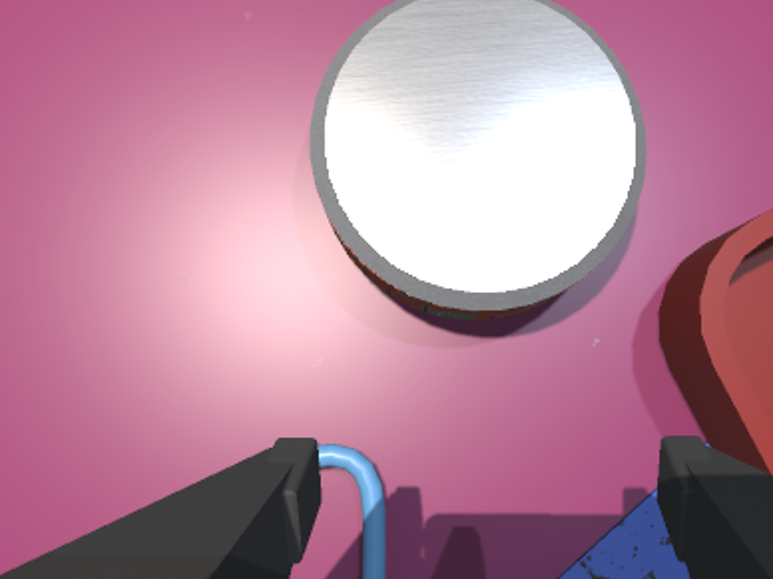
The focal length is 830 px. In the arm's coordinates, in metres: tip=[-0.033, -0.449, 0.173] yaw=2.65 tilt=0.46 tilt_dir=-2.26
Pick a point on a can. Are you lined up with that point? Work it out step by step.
Can: at (477, 150)
Where the gripper would land: (452, 435)
Gap right in the image ~ 0.004 m
Gap up in the image ~ 0.071 m
Image right, in the arm's axes = (cos(yaw), sin(yaw)) = (cos(2.65), sin(2.65)) = (-0.882, 0.472)
Image up, in the arm's axes = (-sin(yaw), cos(yaw)) = (-0.472, -0.882)
Move = gap right * image right + gap up * image up = 0.004 * (-0.882, 0.472) + 0.071 * (-0.472, -0.882) = (-0.037, -0.061) m
Goal = tip + move = (-0.033, -0.449) + (-0.037, -0.061) = (-0.070, -0.510) m
Distance to move = sqrt((-0.037)**2 + (-0.061)**2) = 0.071 m
Lined up (within 0.02 m)? 0.071 >= 0.02, so no
